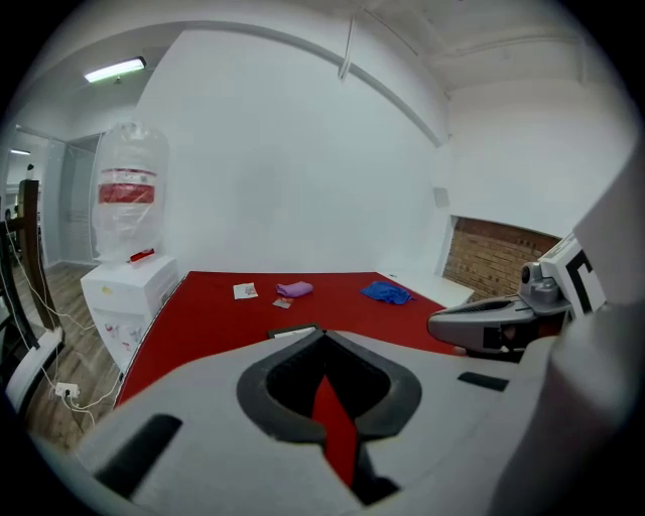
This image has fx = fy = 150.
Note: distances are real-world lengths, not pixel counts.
Q: For the log: distance between point (295,146) and point (312,151)?
A: around 3.7 in
Q: How far away does point (287,123) sit from the point where this was shot?
A: around 23.6 in
Q: Which one is more distant from the lens: point (337,178) or point (295,146)?
A: point (337,178)
Q: Does point (387,293) fall at a range of less than 16 in from the camera?
A: nope
Q: Estimate the true distance between point (343,121) and point (337,178).
A: around 14.4 in
Q: Could you check if point (312,151) is closer to the camera than 10 in?
A: nope
